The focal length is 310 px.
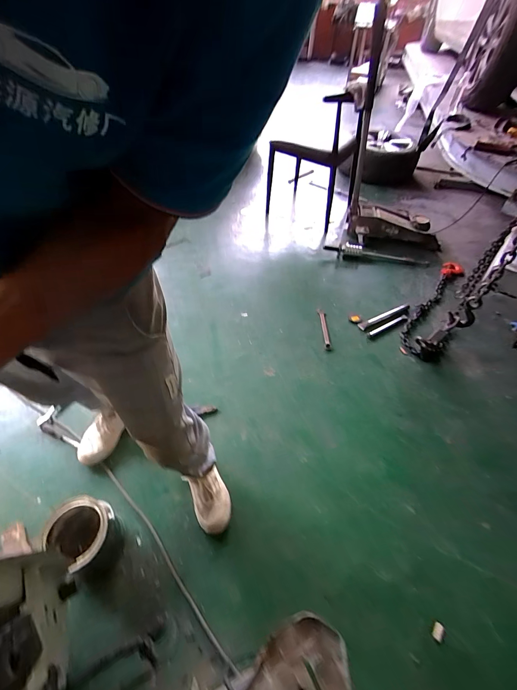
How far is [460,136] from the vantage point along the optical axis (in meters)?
1.56

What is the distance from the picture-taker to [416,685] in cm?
71.9

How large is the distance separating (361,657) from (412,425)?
703 mm

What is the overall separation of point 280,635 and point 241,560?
1.069ft

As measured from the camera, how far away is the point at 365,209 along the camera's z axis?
1.86 metres

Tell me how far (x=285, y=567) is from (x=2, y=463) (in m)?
0.98

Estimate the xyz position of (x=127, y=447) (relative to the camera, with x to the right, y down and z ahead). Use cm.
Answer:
(-45.4, 35.6, 107.2)

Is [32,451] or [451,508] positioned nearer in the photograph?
[451,508]

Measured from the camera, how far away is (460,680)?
2.398 ft

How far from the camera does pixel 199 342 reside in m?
1.42

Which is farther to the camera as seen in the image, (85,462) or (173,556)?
(85,462)

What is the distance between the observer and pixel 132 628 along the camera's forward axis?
0.78 metres

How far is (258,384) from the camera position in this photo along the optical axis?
124.9 centimetres

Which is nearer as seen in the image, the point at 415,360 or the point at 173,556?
the point at 173,556

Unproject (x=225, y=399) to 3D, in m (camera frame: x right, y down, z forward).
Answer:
(-0.129, 0.213, 1.208)

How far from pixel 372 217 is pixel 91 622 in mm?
2111

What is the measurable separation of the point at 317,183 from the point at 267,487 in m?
2.20

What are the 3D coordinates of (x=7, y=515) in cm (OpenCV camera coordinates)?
(-74.9, 50.9, 92.2)

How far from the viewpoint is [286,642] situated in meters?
0.58

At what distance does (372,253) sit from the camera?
6.010 ft

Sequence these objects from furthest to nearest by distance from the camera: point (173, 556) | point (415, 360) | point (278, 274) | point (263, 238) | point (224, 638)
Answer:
point (263, 238), point (278, 274), point (415, 360), point (173, 556), point (224, 638)

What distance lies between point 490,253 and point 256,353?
106.6cm

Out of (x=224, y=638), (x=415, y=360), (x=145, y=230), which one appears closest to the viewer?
(x=145, y=230)
